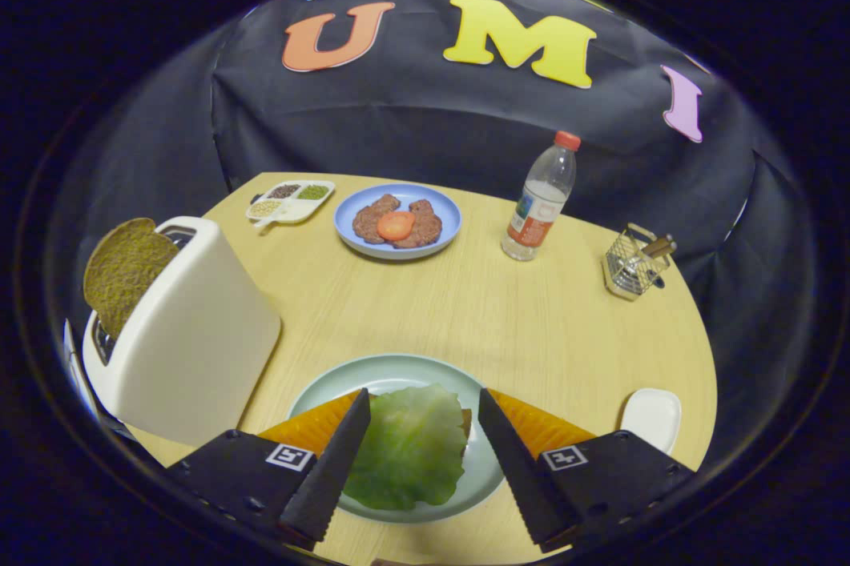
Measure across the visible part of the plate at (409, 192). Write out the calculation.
Real size ≈ 21.1 cm
Edge pixels: (334, 221), (461, 221)
Size in the image = 461 − 334 = 127 px
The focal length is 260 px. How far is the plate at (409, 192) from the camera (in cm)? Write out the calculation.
Depth = focal length × real size / size in the image = 260 × 21.1 / 127 = 43.2 cm
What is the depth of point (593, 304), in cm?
35.4
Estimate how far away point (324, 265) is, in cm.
34.9
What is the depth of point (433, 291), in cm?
34.0
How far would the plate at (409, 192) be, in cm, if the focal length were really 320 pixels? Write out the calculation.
Depth = focal length × real size / size in the image = 320 × 21.1 / 127 = 53.2 cm
